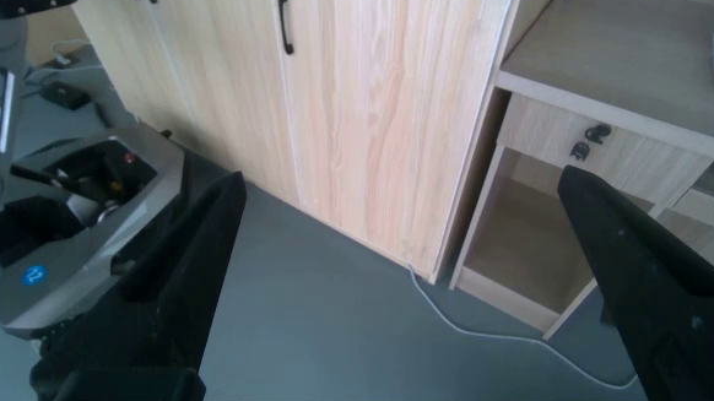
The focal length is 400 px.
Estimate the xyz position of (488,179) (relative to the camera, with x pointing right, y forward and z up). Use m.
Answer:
(0.245, 0.741, 0.038)

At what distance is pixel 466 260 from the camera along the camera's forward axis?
0.956 meters

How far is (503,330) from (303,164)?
63.5cm

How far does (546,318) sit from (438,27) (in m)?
0.705

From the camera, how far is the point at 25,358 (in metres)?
0.921

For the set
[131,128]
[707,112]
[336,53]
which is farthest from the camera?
[131,128]

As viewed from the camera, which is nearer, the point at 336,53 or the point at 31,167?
the point at 336,53

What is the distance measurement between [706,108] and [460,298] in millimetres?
656

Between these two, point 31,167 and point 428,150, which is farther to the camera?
point 31,167

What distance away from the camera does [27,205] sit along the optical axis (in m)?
0.871

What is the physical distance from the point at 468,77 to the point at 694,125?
0.985 feet

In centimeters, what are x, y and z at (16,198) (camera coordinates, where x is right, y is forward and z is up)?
(-71.1, 83.7, 0.5)

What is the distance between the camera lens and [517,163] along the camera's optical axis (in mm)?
1068

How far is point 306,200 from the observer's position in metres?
1.061

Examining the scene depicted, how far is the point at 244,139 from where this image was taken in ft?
3.400

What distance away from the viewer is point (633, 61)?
599mm

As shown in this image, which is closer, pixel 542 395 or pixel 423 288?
pixel 542 395

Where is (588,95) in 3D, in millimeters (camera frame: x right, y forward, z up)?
(319, 545, 145)

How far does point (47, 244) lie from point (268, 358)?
55.8cm

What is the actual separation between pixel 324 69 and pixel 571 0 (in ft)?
1.547

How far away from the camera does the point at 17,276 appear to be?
2.801 feet

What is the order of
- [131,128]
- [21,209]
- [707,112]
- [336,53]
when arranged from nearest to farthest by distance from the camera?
[707,112], [336,53], [21,209], [131,128]

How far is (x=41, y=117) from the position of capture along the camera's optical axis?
1353mm
